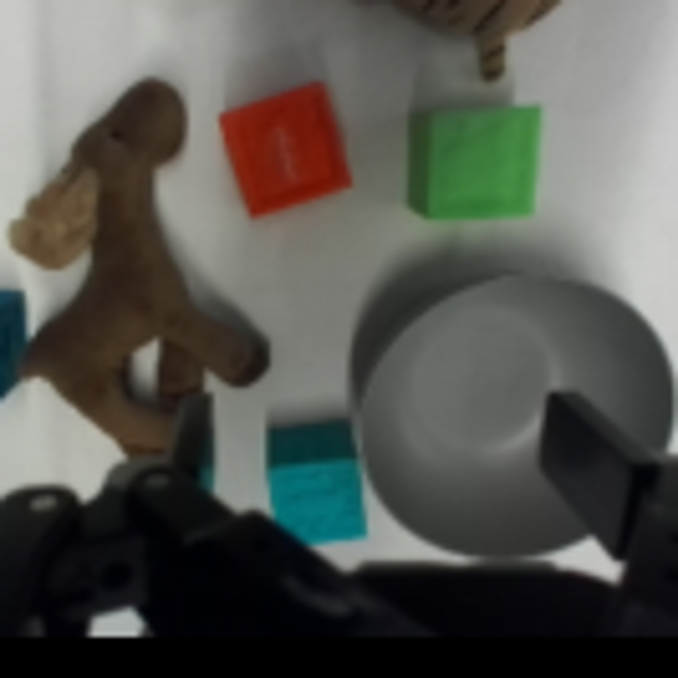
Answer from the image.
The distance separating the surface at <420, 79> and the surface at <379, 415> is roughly 20cm.
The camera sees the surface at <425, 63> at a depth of 35cm.
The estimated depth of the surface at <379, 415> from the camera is 38cm.
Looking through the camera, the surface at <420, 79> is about 35cm away.
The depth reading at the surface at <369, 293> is 39cm.
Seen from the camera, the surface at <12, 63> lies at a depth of 33cm.
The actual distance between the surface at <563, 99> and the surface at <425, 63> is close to 8cm.
